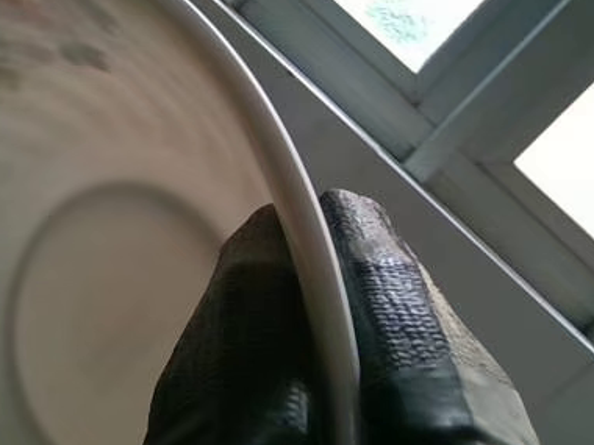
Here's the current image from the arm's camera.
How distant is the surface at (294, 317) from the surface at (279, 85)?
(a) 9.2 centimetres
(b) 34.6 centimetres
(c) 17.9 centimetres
b
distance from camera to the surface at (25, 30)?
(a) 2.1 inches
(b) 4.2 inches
b
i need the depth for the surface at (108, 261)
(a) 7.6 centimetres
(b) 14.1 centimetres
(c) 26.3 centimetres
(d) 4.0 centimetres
b
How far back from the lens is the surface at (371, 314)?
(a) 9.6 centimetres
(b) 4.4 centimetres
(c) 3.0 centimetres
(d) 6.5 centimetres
d
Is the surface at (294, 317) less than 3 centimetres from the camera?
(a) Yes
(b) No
b
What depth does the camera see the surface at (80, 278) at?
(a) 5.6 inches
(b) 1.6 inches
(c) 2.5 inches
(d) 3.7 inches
a
